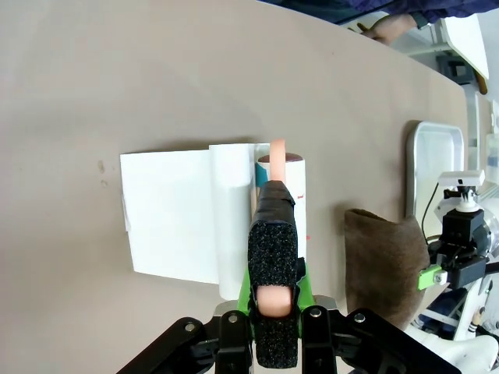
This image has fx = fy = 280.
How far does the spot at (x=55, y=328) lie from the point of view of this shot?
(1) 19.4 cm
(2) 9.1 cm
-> (1)
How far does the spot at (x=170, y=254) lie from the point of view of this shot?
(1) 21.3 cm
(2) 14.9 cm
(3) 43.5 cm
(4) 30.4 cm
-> (1)
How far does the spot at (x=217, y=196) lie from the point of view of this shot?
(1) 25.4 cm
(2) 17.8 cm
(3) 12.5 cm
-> (2)
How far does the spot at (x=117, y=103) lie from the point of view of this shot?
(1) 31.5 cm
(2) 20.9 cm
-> (2)
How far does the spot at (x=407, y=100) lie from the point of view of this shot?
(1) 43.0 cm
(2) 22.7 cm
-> (1)
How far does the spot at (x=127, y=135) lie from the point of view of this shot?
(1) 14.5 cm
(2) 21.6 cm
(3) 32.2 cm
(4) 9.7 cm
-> (2)
